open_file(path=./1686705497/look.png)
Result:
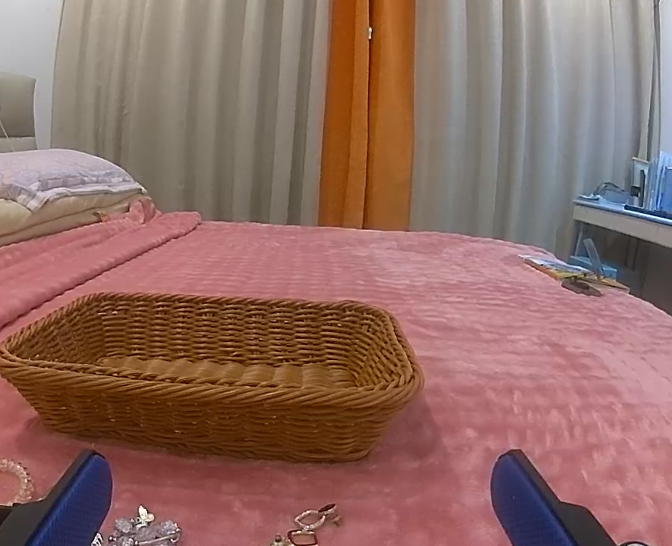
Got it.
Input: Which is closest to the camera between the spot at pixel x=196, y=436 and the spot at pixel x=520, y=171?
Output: the spot at pixel x=196, y=436
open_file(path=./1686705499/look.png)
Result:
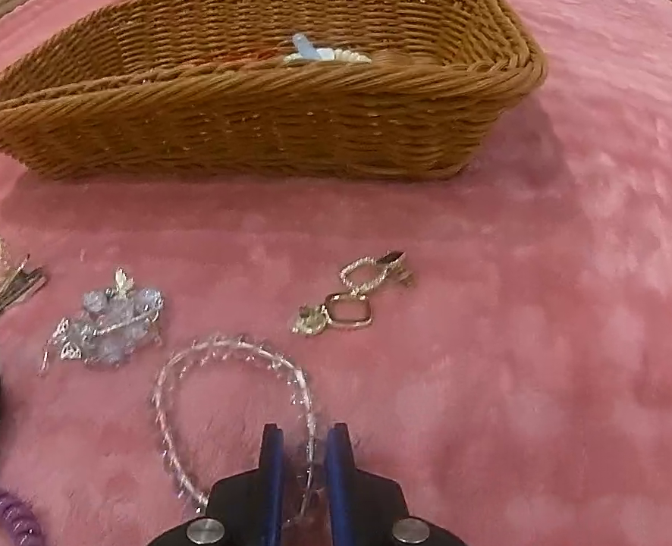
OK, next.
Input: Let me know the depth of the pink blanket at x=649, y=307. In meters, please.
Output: 0.15 m
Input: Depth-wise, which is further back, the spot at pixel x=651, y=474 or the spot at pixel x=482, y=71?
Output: the spot at pixel x=482, y=71
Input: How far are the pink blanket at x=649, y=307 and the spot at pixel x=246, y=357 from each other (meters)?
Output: 0.15 m
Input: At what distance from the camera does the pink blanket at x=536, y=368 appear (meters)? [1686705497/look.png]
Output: 0.44 m
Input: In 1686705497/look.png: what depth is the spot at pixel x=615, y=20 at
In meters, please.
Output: 1.93 m
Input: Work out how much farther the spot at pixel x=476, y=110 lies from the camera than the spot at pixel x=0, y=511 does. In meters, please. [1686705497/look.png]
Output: 1.90 m
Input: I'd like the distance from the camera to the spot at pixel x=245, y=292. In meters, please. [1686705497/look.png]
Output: 0.66 m
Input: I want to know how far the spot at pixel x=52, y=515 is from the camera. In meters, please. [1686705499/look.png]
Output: 0.10 m
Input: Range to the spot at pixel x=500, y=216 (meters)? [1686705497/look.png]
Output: 2.14 m
